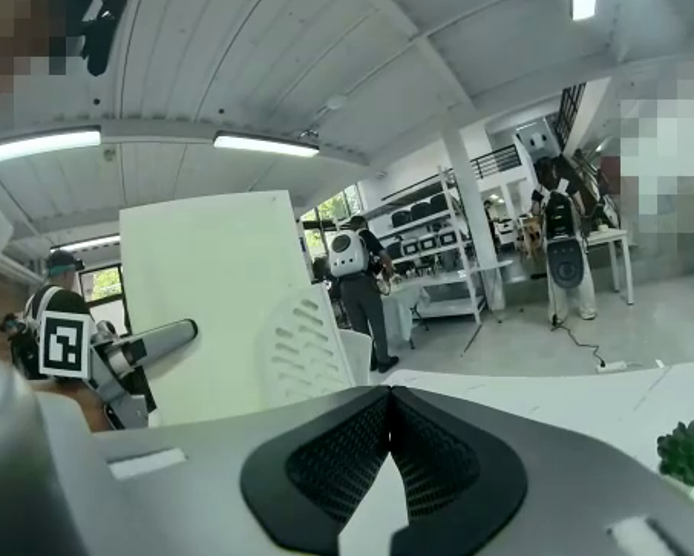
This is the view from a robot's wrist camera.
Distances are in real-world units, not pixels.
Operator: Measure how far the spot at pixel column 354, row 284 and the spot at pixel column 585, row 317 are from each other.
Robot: About 2.34 m
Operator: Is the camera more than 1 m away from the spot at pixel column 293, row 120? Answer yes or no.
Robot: Yes
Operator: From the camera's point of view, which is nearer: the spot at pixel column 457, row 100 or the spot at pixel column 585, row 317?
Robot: The spot at pixel column 585, row 317
